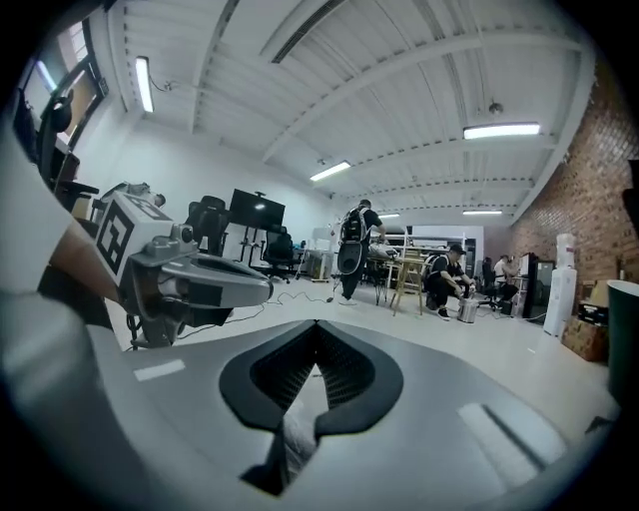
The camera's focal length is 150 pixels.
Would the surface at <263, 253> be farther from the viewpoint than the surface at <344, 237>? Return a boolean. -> true
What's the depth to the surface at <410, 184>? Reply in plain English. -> I'd estimate 3.49 m.
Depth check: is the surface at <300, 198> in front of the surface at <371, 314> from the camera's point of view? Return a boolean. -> false
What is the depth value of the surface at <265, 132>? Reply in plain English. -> It's roughly 2.53 m from the lens.
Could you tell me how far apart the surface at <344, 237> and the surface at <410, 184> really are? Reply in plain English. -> Close to 3.01 m.
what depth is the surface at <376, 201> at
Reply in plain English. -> Estimated at 4.86 m.
